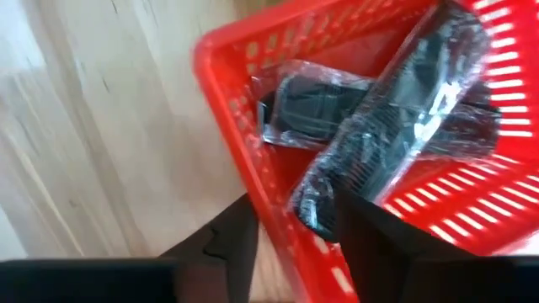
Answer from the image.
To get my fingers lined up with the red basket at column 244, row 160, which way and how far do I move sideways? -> 2.1 cm to the left.
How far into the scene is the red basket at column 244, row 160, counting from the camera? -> 9.1 cm.
